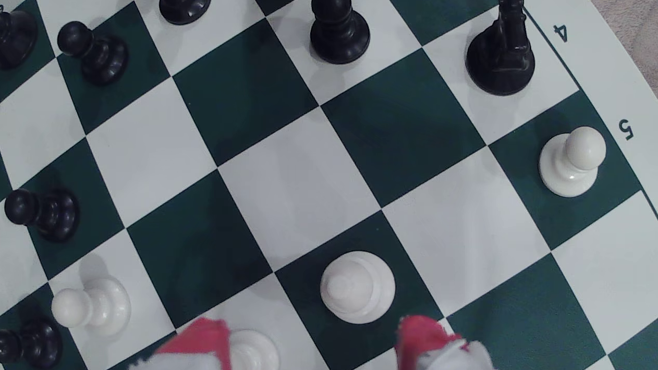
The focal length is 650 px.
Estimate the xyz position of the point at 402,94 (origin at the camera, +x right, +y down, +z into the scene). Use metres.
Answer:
(0.022, -0.028, 0.195)

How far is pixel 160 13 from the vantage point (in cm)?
21.3

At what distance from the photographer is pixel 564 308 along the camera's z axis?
177 millimetres

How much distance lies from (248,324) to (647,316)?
123 mm

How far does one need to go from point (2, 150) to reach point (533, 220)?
7.39 inches

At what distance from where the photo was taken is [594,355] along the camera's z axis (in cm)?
17.3

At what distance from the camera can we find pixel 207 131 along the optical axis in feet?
0.662

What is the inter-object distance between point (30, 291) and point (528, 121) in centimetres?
17.6

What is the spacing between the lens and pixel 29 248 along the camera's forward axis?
0.205 m

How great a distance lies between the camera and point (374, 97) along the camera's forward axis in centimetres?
19.6

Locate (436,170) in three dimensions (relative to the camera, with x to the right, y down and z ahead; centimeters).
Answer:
(3.2, -0.4, 18.9)

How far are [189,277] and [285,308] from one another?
0.032 metres

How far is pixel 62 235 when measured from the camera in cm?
20.0

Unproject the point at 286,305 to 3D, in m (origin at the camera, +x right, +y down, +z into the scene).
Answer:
(-0.013, 0.036, 0.189)

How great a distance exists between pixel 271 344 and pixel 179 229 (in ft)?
0.153

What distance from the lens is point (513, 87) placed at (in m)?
0.186

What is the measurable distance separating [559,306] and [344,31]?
0.104 m

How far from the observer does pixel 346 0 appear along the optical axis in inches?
6.80
